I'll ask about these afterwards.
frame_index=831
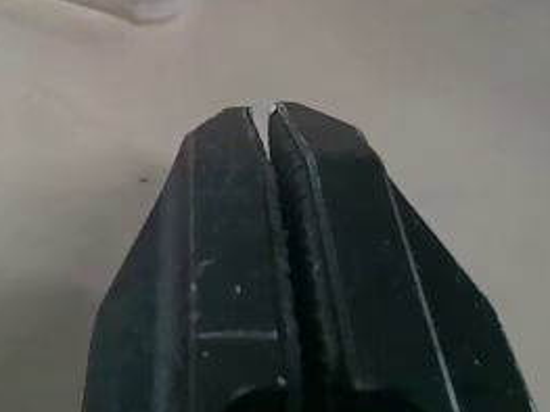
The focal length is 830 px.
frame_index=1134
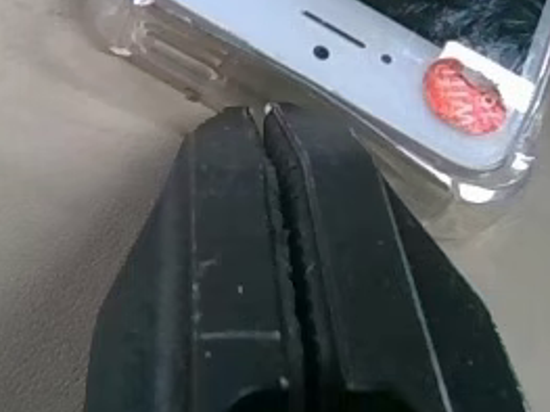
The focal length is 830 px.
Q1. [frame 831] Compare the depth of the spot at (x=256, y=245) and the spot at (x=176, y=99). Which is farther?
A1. spot at (x=176, y=99)

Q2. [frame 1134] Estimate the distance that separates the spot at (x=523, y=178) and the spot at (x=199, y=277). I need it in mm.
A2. 58

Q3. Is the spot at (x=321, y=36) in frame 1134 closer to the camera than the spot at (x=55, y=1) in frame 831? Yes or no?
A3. Yes.

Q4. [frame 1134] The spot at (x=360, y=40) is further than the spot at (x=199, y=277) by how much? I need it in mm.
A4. 43

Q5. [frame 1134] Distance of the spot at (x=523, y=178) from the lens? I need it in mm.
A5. 110

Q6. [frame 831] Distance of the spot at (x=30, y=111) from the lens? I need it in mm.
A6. 119

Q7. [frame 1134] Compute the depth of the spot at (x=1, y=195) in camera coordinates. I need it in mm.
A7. 89

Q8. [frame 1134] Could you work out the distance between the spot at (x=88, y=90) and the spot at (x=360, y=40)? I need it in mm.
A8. 37

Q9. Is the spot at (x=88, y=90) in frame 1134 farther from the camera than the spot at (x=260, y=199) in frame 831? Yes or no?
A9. Yes.

